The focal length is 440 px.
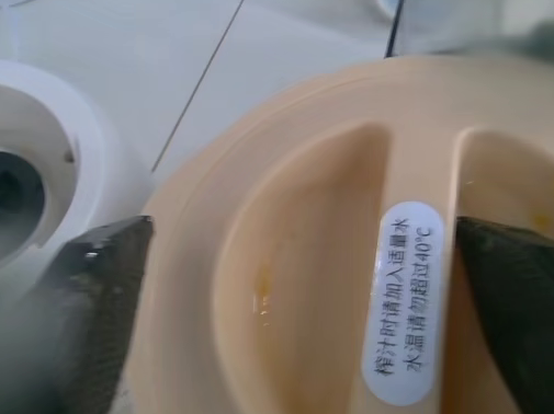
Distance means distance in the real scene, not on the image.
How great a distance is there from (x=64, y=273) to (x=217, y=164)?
60 mm

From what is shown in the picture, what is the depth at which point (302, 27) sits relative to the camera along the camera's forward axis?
1.231 feet

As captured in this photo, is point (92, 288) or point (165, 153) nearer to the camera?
point (92, 288)

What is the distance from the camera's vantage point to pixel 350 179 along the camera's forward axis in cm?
12.0

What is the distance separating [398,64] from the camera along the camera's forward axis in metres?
0.128

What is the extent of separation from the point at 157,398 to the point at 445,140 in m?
0.089

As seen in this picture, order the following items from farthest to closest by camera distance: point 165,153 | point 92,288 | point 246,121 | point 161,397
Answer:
1. point 165,153
2. point 246,121
3. point 161,397
4. point 92,288

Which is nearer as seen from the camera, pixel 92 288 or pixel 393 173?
pixel 92 288

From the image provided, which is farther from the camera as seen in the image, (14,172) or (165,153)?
(165,153)

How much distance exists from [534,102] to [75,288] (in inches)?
4.56

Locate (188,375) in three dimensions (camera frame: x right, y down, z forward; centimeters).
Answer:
(-1.9, 3.7, 9.3)

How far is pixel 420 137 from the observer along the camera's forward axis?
0.355ft

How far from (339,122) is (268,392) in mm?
70

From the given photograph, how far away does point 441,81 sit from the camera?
0.121 meters

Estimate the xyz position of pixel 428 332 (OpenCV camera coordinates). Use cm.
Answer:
(2.8, 2.4, 8.3)

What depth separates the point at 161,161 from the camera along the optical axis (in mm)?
307

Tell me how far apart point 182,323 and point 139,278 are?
14mm

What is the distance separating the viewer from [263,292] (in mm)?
116

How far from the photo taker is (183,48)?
1.169ft

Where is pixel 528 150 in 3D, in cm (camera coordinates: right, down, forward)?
(6.2, -1.4, 10.7)

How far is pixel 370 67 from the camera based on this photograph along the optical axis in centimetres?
13.0

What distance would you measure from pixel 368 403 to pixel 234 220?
0.051 meters

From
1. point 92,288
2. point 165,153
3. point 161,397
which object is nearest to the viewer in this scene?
point 92,288
